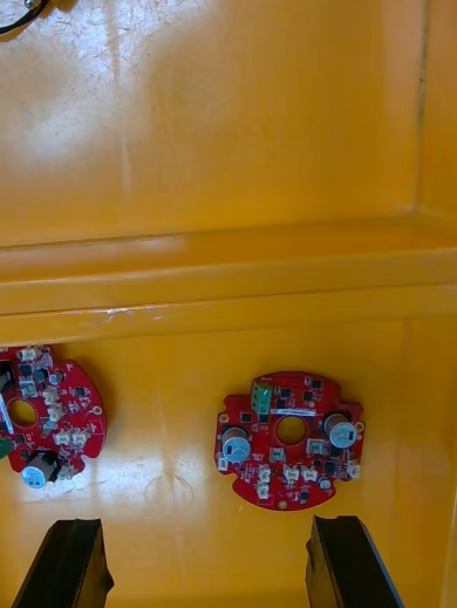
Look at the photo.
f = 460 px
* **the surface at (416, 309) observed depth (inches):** 7.9
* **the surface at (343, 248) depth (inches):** 7.9
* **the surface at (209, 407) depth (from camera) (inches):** 11.1
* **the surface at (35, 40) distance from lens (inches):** 8.7
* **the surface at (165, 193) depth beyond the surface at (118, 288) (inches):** 2.0
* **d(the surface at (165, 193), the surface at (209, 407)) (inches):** 5.1
